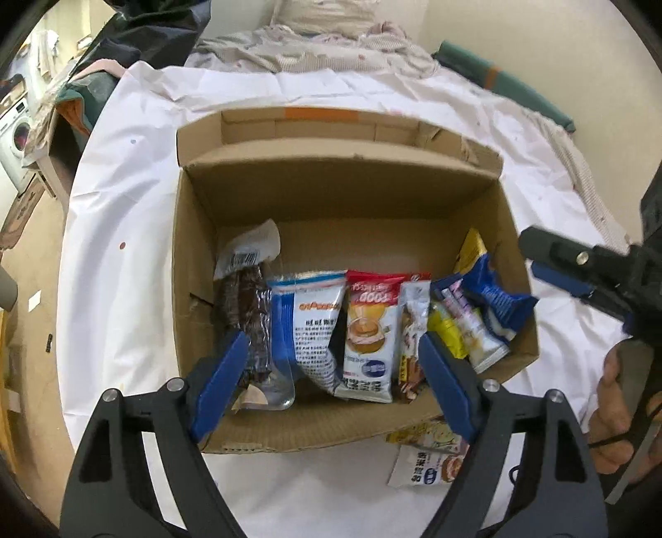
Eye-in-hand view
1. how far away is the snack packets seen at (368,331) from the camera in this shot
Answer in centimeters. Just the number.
17.9
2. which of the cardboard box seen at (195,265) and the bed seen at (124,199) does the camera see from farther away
bed
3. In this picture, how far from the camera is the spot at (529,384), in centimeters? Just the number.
22.6
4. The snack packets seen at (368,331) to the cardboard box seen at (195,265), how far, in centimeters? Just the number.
13.4
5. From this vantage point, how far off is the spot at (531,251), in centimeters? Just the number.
10.9
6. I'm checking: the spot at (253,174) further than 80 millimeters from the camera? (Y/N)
Y
